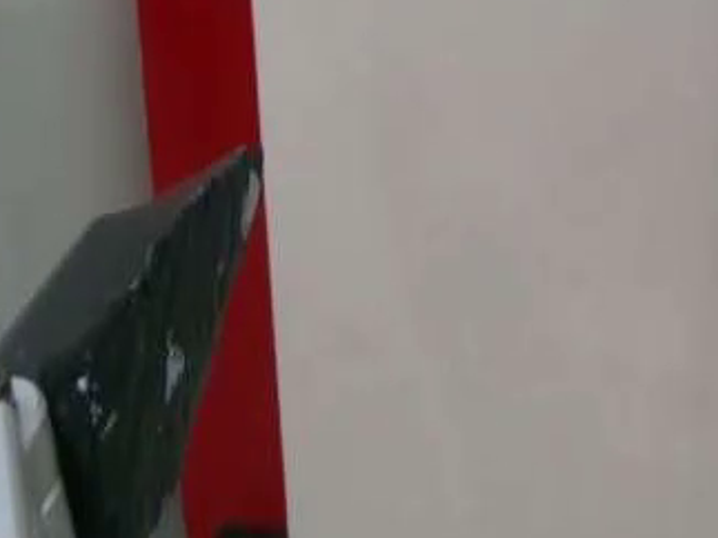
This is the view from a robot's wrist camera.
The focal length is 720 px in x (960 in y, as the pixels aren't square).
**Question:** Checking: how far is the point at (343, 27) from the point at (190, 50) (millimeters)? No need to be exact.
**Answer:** about 251 mm

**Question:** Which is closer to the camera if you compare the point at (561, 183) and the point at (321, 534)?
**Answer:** the point at (561, 183)

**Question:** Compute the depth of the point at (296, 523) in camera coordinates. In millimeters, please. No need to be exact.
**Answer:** about 647 mm

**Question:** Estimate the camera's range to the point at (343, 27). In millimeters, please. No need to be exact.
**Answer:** about 523 mm

